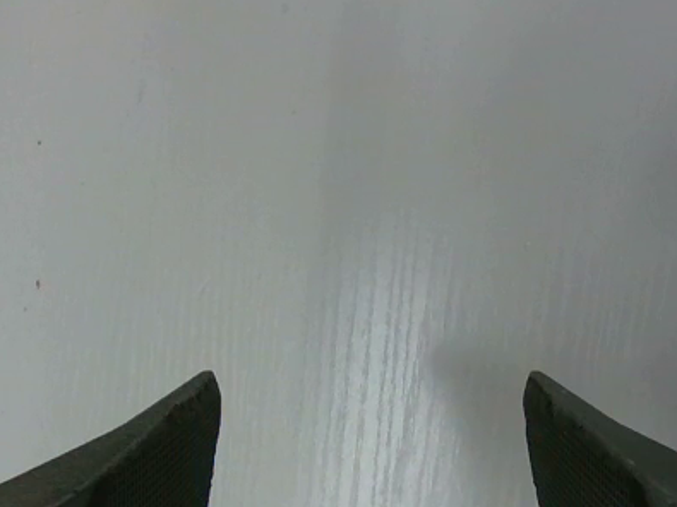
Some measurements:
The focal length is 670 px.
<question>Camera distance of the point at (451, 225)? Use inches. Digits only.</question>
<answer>8.1</answer>
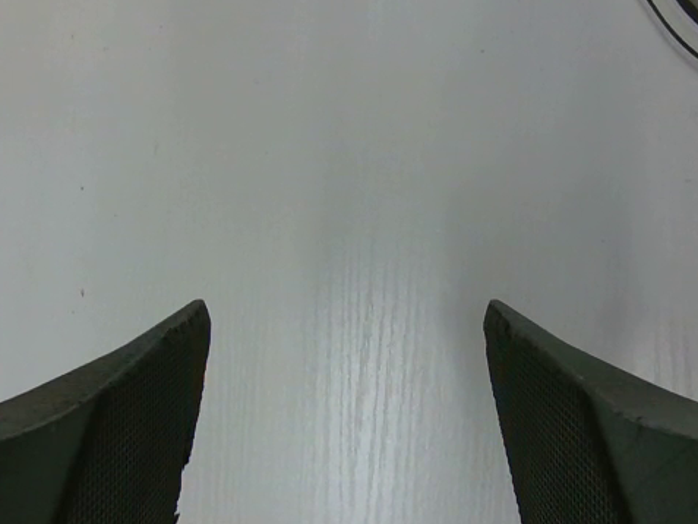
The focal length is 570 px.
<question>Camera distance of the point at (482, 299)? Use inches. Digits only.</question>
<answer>8.9</answer>
